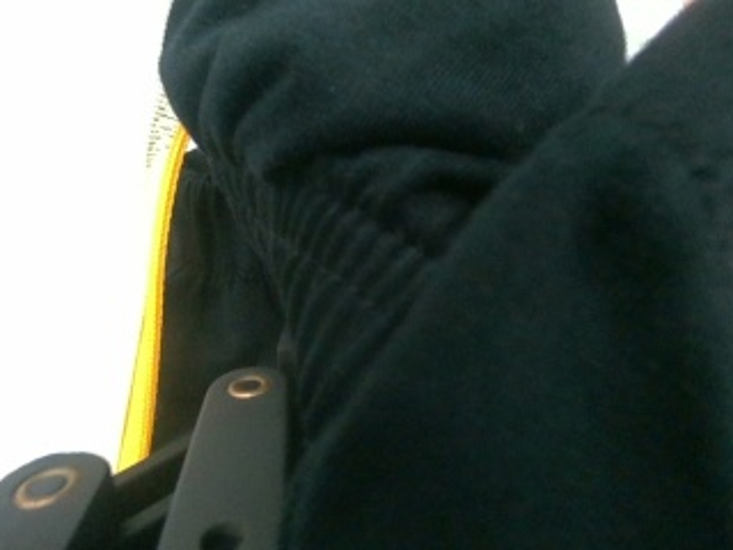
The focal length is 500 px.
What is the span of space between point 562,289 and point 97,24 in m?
0.181

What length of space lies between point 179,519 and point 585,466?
4.9 cm

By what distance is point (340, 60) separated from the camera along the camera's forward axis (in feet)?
0.272

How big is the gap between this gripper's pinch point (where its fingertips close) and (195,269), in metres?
0.059

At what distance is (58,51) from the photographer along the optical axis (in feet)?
0.538

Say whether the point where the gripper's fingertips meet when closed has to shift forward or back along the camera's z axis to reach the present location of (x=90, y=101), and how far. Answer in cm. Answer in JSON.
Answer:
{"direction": "forward", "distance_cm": 5.1}

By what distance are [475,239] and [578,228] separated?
14mm

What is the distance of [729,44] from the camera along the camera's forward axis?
0.244ft

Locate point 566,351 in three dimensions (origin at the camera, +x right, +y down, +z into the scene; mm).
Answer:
(25, 10, 63)

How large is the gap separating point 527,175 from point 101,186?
0.467ft

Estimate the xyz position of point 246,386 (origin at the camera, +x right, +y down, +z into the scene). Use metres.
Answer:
(-0.021, 0.020, 0.087)

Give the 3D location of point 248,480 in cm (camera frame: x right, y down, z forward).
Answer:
(-1.6, 2.8, 6.8)

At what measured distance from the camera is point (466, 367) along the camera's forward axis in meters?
0.064

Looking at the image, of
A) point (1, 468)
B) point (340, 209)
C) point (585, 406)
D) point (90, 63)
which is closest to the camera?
point (585, 406)

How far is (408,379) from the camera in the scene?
66 millimetres

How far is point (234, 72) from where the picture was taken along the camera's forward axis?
89 millimetres

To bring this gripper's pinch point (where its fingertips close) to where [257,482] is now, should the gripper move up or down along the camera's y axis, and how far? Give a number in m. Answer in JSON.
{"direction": "down", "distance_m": 0.021}

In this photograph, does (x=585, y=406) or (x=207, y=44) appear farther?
(x=207, y=44)

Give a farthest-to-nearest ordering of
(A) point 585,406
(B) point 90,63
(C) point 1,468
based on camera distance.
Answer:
(B) point 90,63 → (C) point 1,468 → (A) point 585,406

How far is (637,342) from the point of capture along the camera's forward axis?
0.202 ft

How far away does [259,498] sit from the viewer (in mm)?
65

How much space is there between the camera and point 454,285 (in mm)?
68

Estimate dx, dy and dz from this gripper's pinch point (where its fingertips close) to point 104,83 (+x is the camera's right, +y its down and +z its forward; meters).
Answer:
(-0.099, -0.072, 0.054)

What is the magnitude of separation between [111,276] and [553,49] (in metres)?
0.140

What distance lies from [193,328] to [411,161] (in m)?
0.072

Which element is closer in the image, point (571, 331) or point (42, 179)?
point (571, 331)

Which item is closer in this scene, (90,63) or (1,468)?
(1,468)
